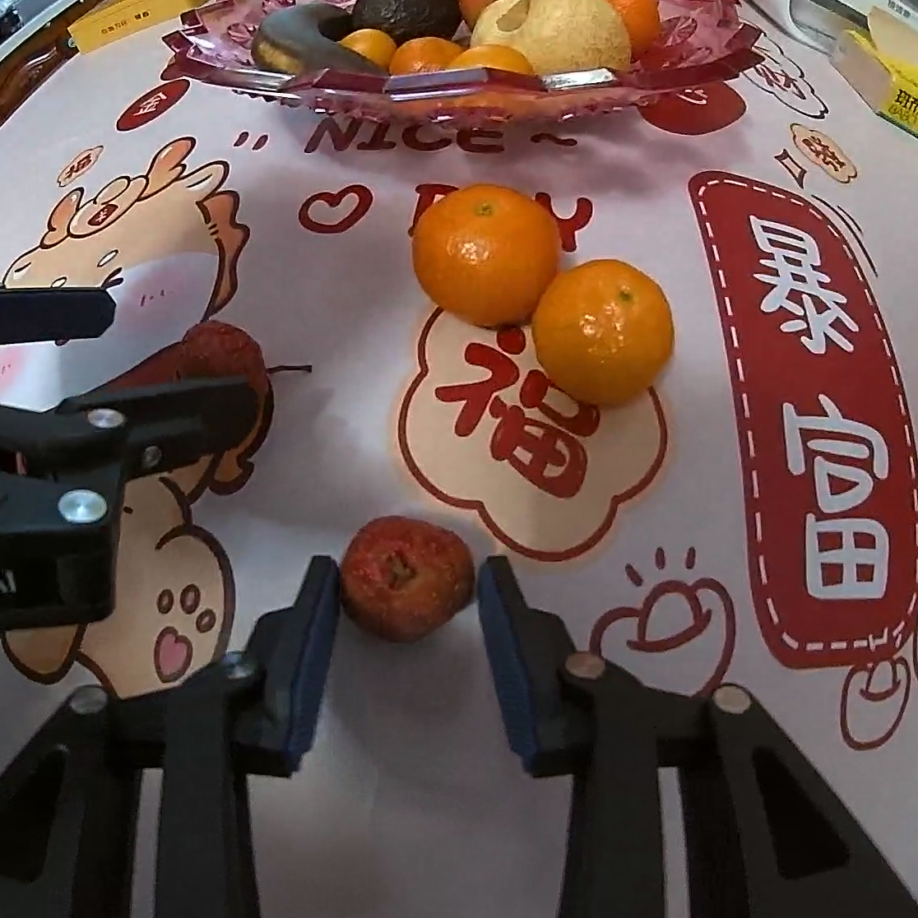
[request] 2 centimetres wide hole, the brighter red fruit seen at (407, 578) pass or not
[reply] no
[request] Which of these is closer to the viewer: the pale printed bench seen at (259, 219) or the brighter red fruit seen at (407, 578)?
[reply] The brighter red fruit, I think.
